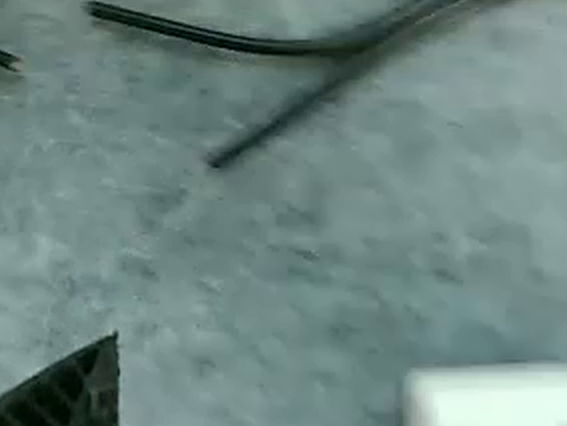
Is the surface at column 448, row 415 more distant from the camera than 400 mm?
no
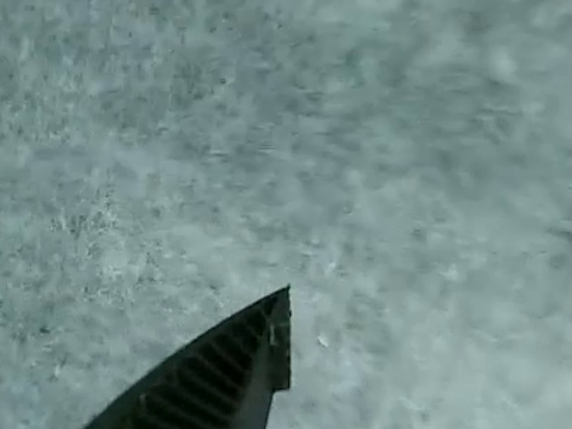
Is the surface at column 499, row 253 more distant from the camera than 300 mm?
no
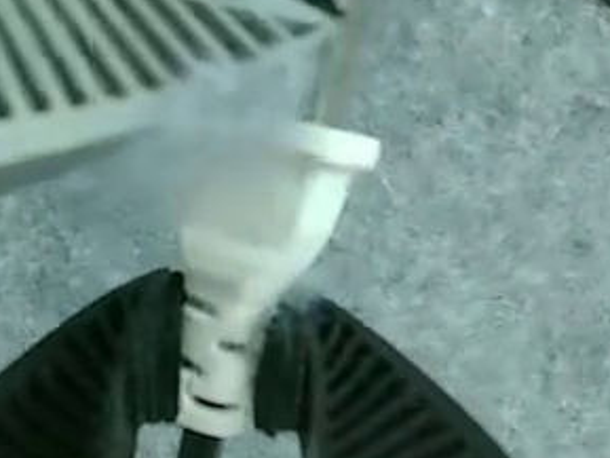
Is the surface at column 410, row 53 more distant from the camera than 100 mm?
yes
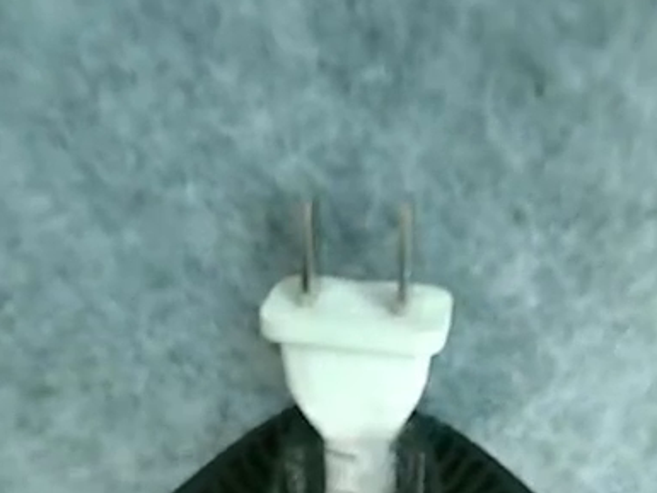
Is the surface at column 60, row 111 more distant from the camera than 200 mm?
no
